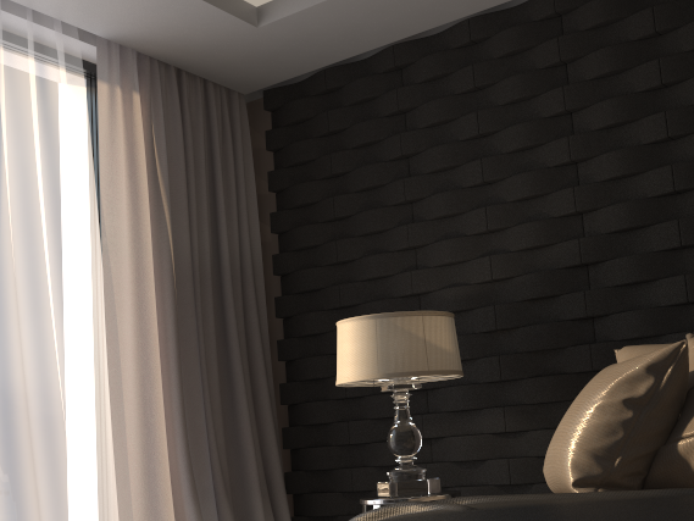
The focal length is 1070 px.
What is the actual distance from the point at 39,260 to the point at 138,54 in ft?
3.72

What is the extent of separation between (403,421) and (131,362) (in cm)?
118

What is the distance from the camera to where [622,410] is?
266 centimetres

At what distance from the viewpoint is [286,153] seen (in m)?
5.05

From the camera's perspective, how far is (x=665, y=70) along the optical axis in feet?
12.5

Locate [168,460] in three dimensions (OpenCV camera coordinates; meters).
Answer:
(-0.72, 0.81, 4.39)

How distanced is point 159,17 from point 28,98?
60 centimetres

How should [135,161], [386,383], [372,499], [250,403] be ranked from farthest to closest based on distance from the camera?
[250,403]
[135,161]
[386,383]
[372,499]

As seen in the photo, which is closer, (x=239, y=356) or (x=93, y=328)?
(x=93, y=328)

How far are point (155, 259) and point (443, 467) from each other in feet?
4.78

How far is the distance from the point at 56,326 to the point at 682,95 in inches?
96.9

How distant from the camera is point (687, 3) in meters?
3.80

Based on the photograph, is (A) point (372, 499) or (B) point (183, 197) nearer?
(A) point (372, 499)

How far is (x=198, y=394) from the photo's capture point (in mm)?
4522

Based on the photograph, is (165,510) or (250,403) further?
(250,403)

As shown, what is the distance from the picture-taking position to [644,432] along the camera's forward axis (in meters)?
2.64

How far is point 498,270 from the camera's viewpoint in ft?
13.8

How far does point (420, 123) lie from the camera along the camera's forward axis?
4550 mm

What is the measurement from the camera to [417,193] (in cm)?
451

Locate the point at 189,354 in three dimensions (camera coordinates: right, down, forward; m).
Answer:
(-0.65, 0.39, 4.55)

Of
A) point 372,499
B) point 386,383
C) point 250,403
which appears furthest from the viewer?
point 250,403

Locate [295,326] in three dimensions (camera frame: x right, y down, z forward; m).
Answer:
(-0.23, 0.30, 4.92)

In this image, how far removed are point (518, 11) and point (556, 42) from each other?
0.85 ft
